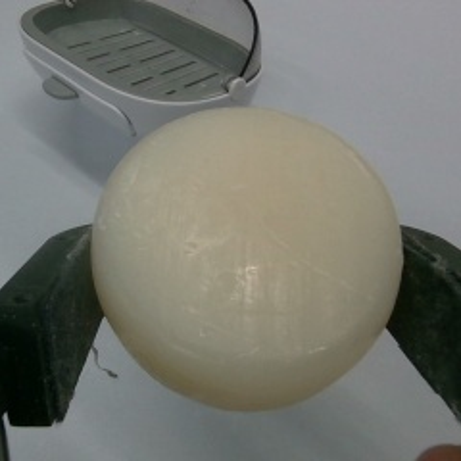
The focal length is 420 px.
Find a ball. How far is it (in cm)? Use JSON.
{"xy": [248, 246], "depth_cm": 7.6}
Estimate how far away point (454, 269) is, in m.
0.08
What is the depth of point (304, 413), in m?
0.15
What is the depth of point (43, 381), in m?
0.07
